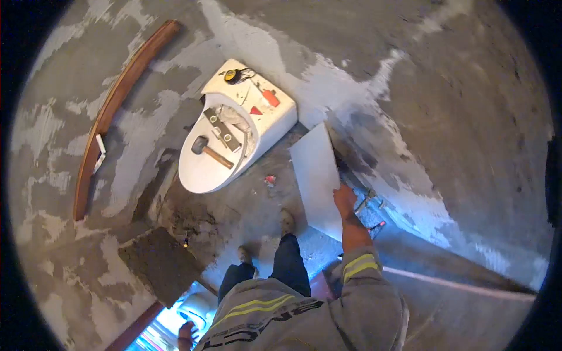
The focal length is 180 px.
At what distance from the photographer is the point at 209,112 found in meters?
0.859

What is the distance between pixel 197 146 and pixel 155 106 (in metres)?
0.453

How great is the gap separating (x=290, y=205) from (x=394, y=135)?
0.971 metres

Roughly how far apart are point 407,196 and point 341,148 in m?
0.419

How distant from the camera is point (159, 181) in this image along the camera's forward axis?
129.6 cm

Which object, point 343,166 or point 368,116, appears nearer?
point 368,116

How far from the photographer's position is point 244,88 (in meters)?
0.740

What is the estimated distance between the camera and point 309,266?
52.67 inches

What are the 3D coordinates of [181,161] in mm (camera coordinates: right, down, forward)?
(-580, -111, 889)

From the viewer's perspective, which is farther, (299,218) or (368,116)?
(299,218)

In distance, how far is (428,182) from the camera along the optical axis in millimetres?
445

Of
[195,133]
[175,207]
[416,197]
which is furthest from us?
[175,207]

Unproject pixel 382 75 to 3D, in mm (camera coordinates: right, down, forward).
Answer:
(213, -231, 302)

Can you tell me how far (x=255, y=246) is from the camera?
1310 mm

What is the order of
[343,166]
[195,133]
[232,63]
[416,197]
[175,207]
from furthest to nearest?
[175,207] > [343,166] > [195,133] > [232,63] > [416,197]

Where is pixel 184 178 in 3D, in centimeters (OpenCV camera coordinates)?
(-57.2, -1.4, 90.8)

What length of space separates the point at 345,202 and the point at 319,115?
428 mm

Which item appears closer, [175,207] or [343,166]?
[343,166]

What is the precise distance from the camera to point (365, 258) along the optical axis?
0.341 metres

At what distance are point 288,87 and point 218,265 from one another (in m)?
1.418

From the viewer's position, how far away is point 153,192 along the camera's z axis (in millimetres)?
1243

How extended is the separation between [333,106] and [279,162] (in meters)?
0.759

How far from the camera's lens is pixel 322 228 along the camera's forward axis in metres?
1.006
